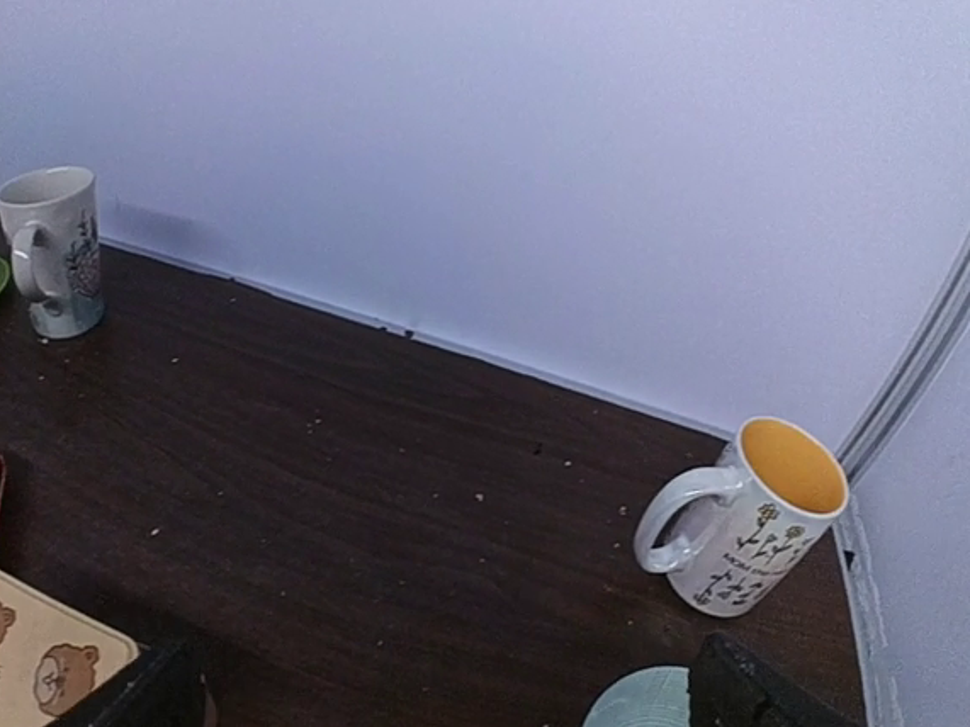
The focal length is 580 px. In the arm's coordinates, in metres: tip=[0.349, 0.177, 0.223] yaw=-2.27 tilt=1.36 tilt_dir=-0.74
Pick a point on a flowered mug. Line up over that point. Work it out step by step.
Flowered mug: pixel (744, 517)
Where the gripper would land: below the picture
Error right in the picture ≈ 0.199 m
Error up in the picture ≈ 0.147 m
Picture right, in the arm's axes = (cos(yaw), sin(yaw)) = (cos(-2.27), sin(-2.27)) = (-0.644, -0.765)
Picture up, in the arm's axes = (-sin(yaw), cos(yaw)) = (0.765, -0.644)
Move = error right × picture right + error up × picture up = 0.199 × (-0.644, -0.765) + 0.147 × (0.765, -0.644) = (-0.016, -0.247) m
New position = tip + move = (0.349, 0.177) + (-0.016, -0.247) = (0.333, -0.070) m
Length of the move = √((-0.016)² + (-0.247)²) = 0.248 m
Lined up before the move (within 0.02 m)? 0.248 ≥ 0.02, so no
